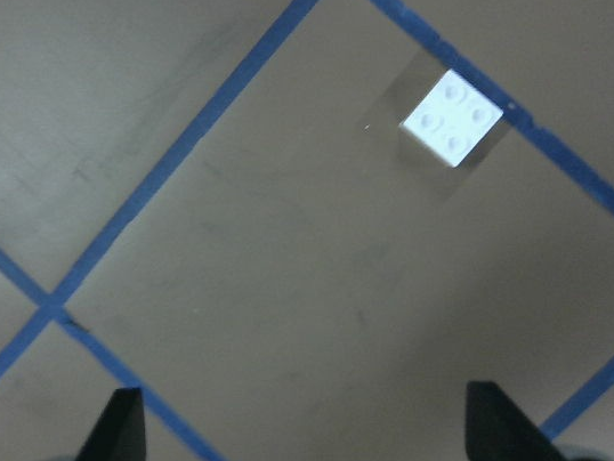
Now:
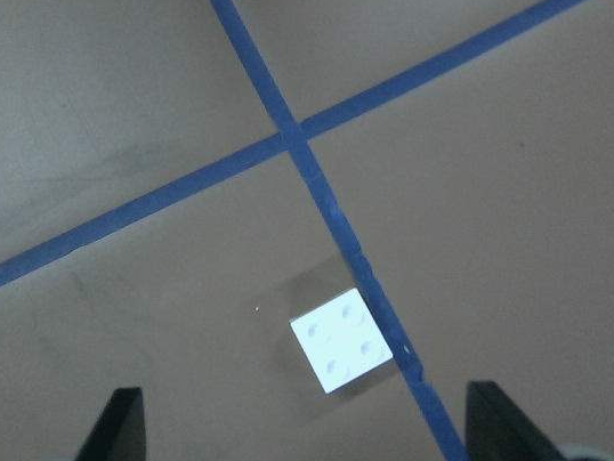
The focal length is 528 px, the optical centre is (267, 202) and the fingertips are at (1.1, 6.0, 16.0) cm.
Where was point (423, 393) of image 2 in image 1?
[539, 136]
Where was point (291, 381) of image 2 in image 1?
[419, 172]
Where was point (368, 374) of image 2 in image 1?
[485, 137]
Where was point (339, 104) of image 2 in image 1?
out of view
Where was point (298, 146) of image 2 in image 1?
out of view
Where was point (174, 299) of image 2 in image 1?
[294, 148]
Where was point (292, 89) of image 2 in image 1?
out of view
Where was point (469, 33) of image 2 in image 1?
out of view
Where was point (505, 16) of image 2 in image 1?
out of view
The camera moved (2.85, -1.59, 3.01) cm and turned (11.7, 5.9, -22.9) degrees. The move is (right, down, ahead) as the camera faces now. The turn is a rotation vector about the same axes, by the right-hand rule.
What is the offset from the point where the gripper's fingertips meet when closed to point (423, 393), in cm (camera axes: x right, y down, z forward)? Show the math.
Match in image 1: (539, 136)
Lens distortion: small
Without the rotation = (539, 136) rotated by (-11.7, -5.9, 22.9) degrees = (461, 339)
Shift in y = 339 - 393 = -54 px
Pixels from centre = 339 - 202 = 137 px
Depth = (focal length · move down - pixels from centre · move ahead) / shift = (528 · (-1.59) - 137 · 3.01) / (-54) = (-839.52 - 412.37) / (-54) = -1251.89 / (-54) = 23.2 cm
Right of the camera = (x - centre x) · depth / focal length = (423 - 267) · 23.2 / 528 = 6.9 cm
Down from the camera = (y - centre y) · depth / focal length = (393 - 202) · 23.2 / 528 = 8.4 cm
From the fingertips = (right, down, depth) - fingertips = (6.9, 8.4, 23.2) - (1.1, 6.0, 16.0) = (5.8, 2.4, 7.2) cm
Would the fingertips close on that exact spot? no
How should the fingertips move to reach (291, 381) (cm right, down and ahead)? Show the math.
Match in image 1: (419, 172)
Lens distortion: small
Without the rotation = (419, 172) rotated by (-11.7, -5.9, 22.9) degrees = (344, 328)
Shift in x = 344 - 291 = 53 px
Pixels from centre = 344 - 267 = 77 px
Depth = (focal length · move right - pixels from centre · move ahead) / shift = (528 · 2.85 - 77 · 3.01) / 53 = (1504.8 - 231.77) / 53 = 1273.03 / 53 = 24.0 cm
Right of the camera = (x - centre x) · depth / focal length = (291 - 267) · 24.0 / 528 = 1.1 cm
Down from the camera = (y - centre y) · depth / focal length = (381 - 202) · 24.0 / 528 = 8.1 cm
From the fingertips = (right, down, depth) - fingertips = (1.1, 8.1, 24.0) - (1.1, 6.0, 16.0) = (0.0, 2.1, 8.0) cm
Would the fingertips close on that exact spot? no
